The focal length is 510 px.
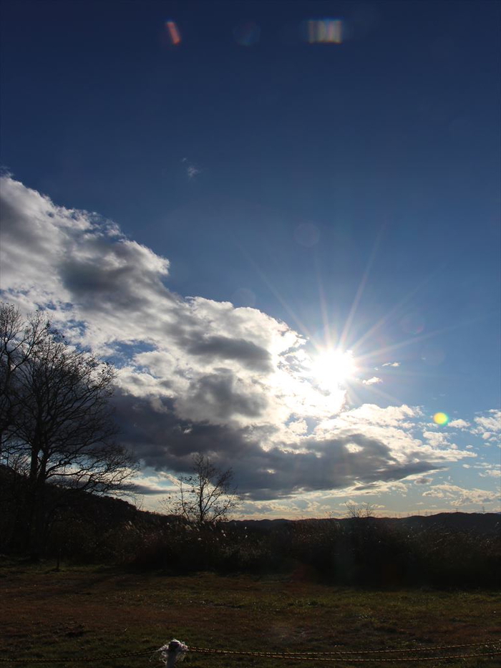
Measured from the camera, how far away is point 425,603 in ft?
41.3

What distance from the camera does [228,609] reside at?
11.6 m

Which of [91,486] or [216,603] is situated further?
[91,486]

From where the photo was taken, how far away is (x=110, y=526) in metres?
26.3

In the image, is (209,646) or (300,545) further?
(300,545)

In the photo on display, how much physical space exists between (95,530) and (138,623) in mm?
17511

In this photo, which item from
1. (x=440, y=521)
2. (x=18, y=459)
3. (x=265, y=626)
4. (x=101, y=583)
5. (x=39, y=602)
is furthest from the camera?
(x=18, y=459)

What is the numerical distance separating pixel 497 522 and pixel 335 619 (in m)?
14.0

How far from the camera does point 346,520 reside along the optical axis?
20.7m

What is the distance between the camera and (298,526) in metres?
22.0

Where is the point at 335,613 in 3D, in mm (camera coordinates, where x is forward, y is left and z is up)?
(11047, -1836, -6057)

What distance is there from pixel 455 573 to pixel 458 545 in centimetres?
112

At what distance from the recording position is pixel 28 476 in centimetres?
2558

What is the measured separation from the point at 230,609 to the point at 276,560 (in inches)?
339

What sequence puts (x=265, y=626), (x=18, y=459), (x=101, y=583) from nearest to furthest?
1. (x=265, y=626)
2. (x=101, y=583)
3. (x=18, y=459)

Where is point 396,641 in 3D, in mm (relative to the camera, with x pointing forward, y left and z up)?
(8547, -2451, -5142)

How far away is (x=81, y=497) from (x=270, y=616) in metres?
18.1

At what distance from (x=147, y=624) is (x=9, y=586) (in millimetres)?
8237

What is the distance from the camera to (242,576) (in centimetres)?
1811

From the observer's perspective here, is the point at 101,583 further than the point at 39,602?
Yes

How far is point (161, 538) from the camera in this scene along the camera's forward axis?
21.1 m

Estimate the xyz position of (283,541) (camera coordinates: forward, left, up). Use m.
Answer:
(21.03, -1.37, -8.55)

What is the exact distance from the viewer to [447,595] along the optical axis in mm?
14258
